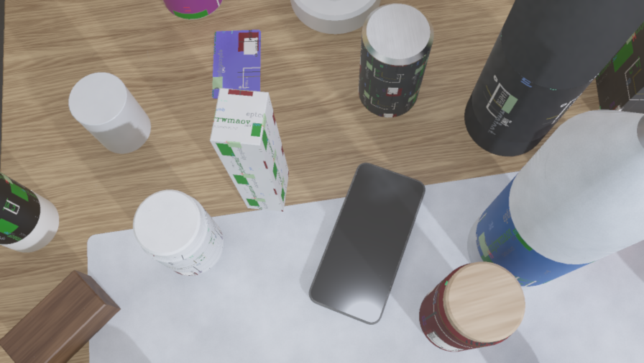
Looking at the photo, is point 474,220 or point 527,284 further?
point 474,220

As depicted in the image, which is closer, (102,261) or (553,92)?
(553,92)

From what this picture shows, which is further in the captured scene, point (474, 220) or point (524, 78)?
point (474, 220)

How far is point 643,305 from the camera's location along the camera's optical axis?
0.567m

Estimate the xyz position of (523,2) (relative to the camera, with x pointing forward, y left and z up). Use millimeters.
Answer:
(429, -149, 132)

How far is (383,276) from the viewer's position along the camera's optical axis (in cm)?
57.5

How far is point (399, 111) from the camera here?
2.038 feet

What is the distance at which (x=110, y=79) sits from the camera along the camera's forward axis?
1.888ft

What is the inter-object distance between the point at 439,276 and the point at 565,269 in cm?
15.3

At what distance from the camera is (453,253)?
23.17 inches

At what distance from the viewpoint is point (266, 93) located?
17.42 inches

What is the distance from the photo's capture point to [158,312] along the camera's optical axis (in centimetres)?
57.9

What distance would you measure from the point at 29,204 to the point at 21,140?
4.83 inches

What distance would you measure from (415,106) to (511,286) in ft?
0.869

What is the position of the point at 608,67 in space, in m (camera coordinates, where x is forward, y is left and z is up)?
(0.613, -0.301, 0.120)

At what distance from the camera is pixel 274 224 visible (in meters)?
0.604

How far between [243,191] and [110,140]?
0.516 ft
